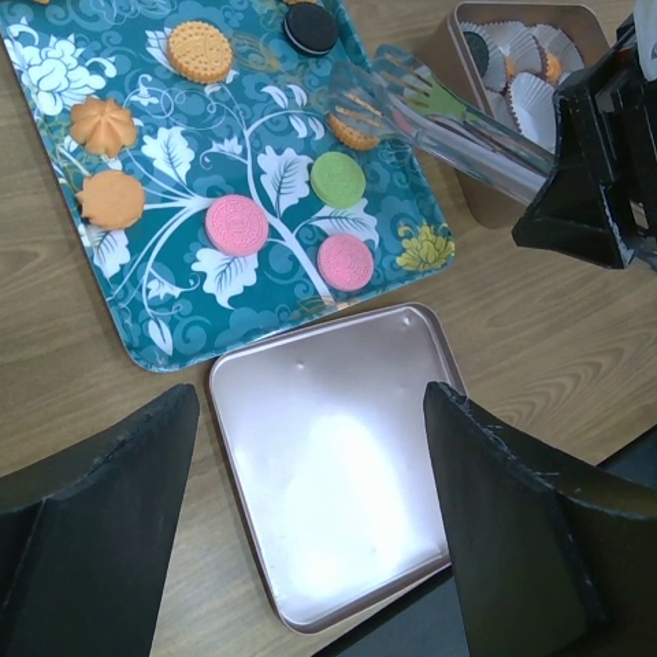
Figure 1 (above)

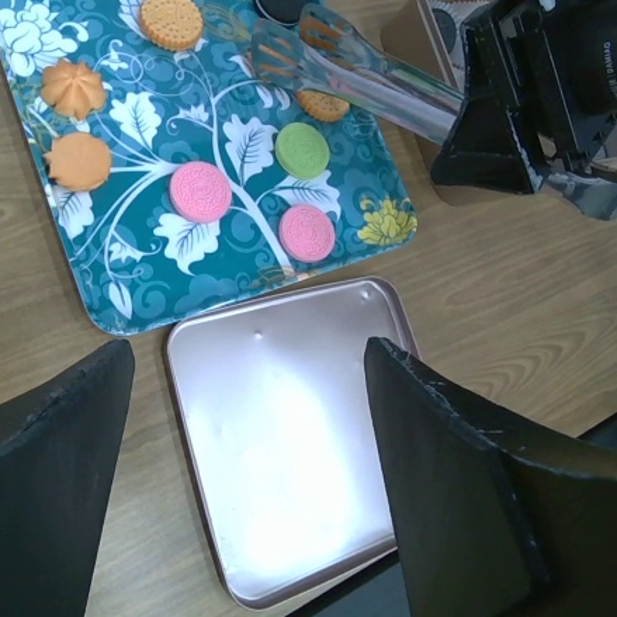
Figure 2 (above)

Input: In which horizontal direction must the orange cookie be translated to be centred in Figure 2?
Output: Right.
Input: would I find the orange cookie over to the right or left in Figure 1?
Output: Left.
